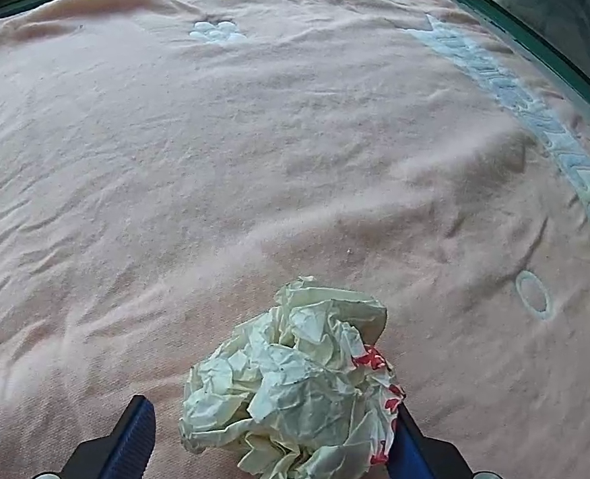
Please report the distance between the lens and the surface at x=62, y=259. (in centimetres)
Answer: approx. 14.8 centimetres
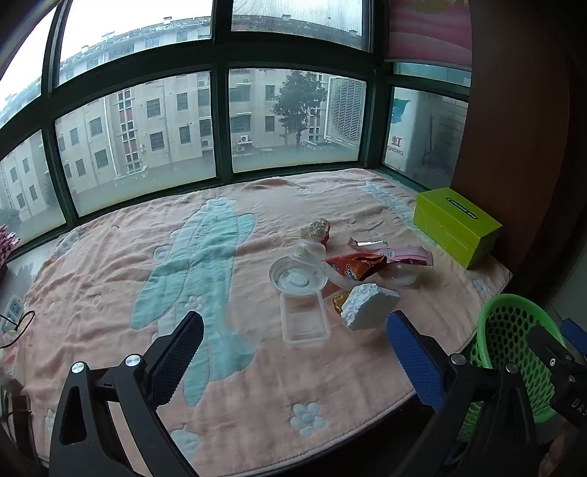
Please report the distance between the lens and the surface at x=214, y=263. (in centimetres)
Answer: approx. 40.4 centimetres
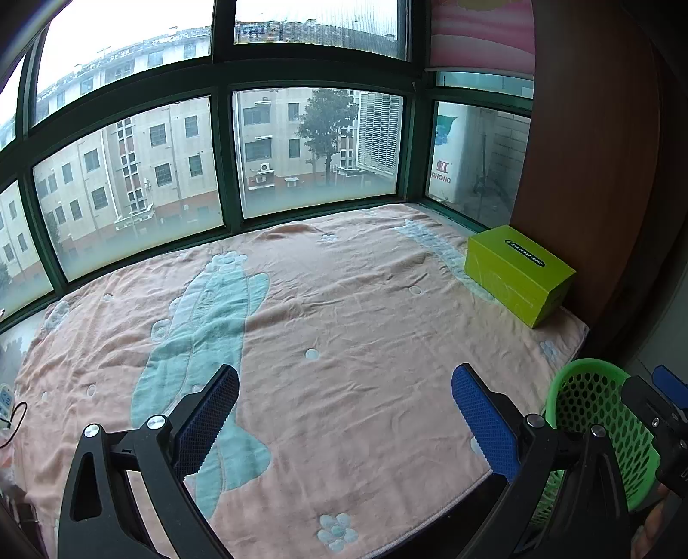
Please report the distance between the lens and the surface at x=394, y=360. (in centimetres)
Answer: approx. 35.5 centimetres
